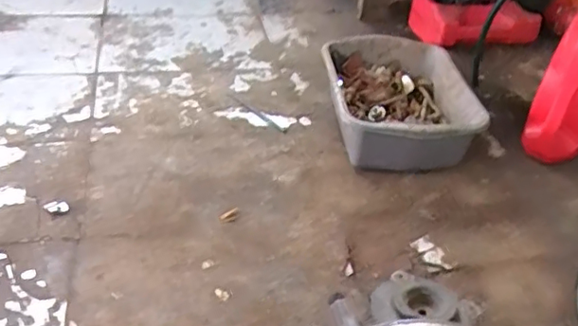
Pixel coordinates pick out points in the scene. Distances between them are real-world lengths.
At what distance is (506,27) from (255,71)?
532 millimetres

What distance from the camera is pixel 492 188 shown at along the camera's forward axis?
3.270ft

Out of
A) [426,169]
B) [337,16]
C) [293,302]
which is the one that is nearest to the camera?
[293,302]

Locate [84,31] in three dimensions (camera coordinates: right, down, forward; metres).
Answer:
(-0.434, -0.279, 1.259)

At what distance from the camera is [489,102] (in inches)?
46.27

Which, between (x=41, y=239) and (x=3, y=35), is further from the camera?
(x=3, y=35)

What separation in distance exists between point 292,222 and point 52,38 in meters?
0.693

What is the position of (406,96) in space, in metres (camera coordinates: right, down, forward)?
(0.211, -0.120, 1.062)

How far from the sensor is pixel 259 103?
3.786ft

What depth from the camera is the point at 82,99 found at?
1109 millimetres

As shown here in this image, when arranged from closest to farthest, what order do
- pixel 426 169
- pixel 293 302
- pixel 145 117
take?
pixel 293 302 → pixel 426 169 → pixel 145 117

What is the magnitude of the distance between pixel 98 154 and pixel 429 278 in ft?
1.889

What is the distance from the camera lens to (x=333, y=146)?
3.473 ft

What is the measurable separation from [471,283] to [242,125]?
19.40 inches

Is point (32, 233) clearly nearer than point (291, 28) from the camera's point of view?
Yes

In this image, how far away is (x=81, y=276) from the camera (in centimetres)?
81.3

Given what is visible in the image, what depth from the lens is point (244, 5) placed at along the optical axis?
1402 millimetres

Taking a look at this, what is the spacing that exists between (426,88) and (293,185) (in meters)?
0.335

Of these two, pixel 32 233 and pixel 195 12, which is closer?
pixel 32 233

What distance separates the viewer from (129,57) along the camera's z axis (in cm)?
122.6

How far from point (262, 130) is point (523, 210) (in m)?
0.471

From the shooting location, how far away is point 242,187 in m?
0.975

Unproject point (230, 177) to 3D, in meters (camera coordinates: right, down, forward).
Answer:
(-0.097, 0.025, 0.990)
